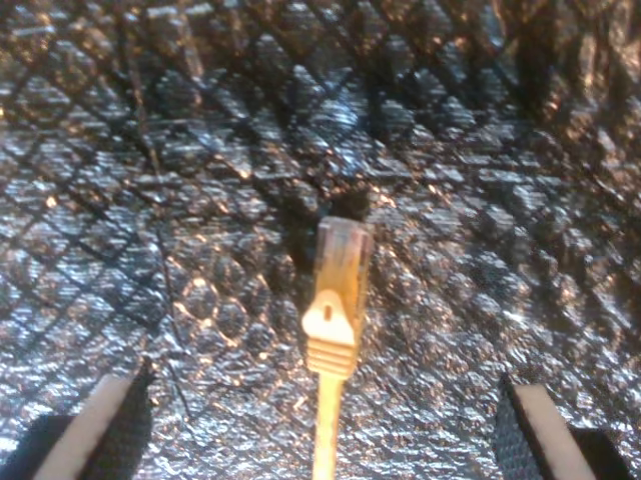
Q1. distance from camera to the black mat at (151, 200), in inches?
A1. 5.2

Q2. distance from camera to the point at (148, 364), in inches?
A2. 6.0

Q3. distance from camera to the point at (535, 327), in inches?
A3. 6.2

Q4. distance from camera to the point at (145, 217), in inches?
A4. 5.2

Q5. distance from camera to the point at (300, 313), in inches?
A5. 5.9

